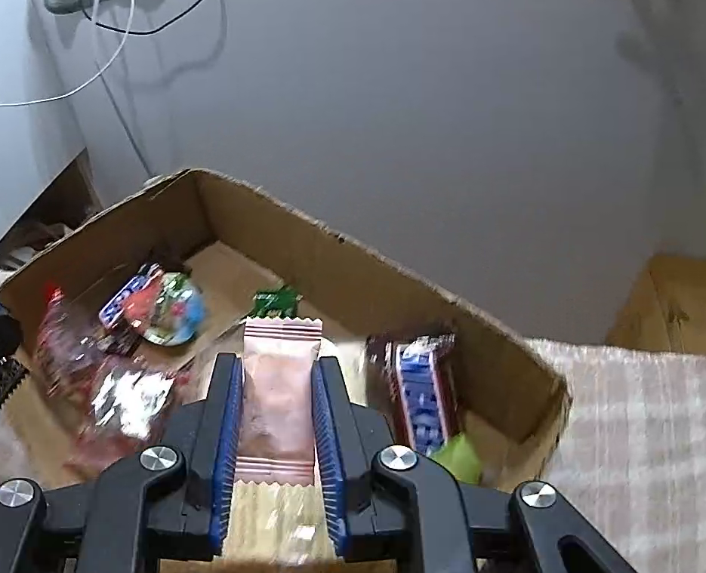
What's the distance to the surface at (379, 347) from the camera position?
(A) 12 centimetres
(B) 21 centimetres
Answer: B
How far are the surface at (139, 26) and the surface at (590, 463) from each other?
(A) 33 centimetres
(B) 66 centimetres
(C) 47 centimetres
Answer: B
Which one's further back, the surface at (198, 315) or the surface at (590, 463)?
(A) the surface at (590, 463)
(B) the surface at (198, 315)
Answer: B
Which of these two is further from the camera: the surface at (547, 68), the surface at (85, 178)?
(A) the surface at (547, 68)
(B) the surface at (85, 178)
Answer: B
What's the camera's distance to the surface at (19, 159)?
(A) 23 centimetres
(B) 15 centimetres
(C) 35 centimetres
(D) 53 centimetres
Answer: D
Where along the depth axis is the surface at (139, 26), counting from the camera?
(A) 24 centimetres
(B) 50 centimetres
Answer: B
